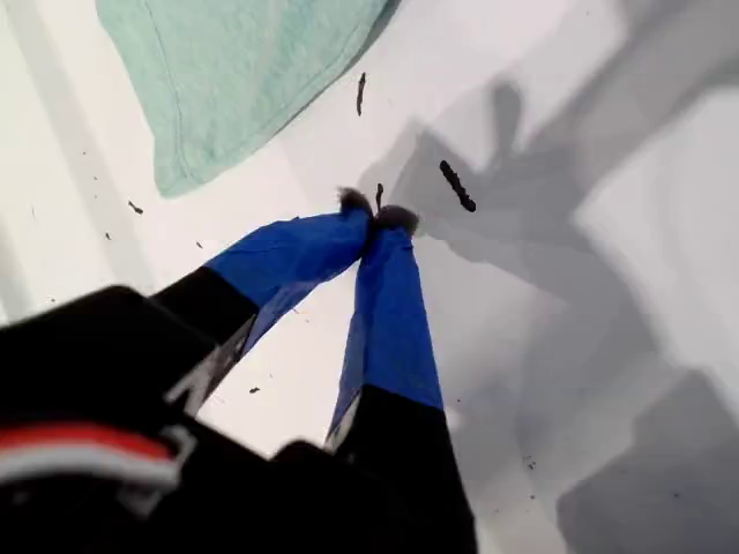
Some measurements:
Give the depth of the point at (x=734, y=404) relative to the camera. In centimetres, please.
About 13.8 centimetres.
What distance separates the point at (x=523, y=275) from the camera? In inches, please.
It's roughly 6.5 inches from the lens.
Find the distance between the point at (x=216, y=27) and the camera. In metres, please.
I'd estimate 0.215 metres.
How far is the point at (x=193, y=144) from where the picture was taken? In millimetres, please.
Its depth is about 242 millimetres.
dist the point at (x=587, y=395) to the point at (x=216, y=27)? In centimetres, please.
Just about 18.2 centimetres.
